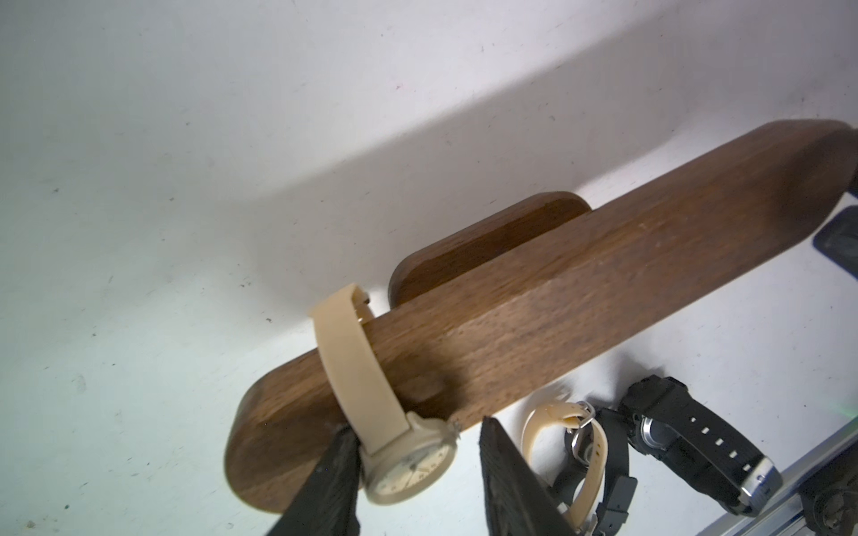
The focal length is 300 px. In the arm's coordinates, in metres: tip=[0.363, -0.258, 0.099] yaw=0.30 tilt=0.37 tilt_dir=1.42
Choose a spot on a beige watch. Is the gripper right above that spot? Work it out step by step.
Beige watch: at (409, 459)
Where the gripper would land: (424, 434)
Offset right in the picture: about -0.006 m
Offset up in the picture: about 0.004 m
Picture right, in the arm's axes = (cos(yaw), sin(yaw)) = (cos(0.30), sin(0.30)) = (0.955, 0.296)
Picture up, in the arm's axes = (-sin(yaw), cos(yaw)) = (-0.296, 0.955)
Move = offset right * picture right + offset up * picture up = -0.006 * (0.955, 0.296) + 0.004 * (-0.296, 0.955) = (-0.007, 0.002) m
Goal = tip + move = (0.363, -0.258) + (-0.007, 0.002) = (0.356, -0.256) m
Length of the move = sqrt((-0.007)^2 + 0.002^2) = 0.007 m
Lined up (within 0.02 m)? 0.007 < 0.02, so yes
